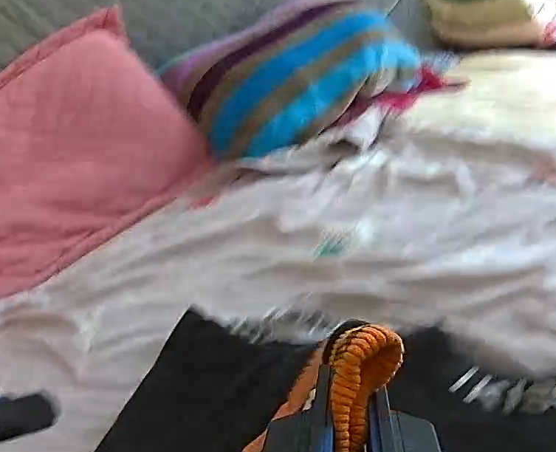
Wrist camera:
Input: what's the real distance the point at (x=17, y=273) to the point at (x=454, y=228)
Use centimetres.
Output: 60.9
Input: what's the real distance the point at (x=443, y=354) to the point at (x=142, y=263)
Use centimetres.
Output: 39.7
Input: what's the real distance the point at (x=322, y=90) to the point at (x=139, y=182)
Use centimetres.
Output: 37.2
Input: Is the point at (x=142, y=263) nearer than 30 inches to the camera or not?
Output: yes
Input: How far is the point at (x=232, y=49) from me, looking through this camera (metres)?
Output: 0.874
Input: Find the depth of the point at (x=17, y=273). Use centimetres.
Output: 60.3
